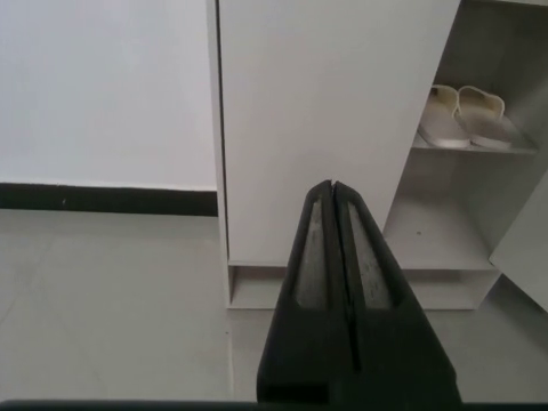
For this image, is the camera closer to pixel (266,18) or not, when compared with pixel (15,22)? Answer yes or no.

yes

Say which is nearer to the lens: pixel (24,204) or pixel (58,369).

pixel (58,369)

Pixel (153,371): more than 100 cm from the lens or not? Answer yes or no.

no

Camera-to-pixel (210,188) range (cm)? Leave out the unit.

87.6

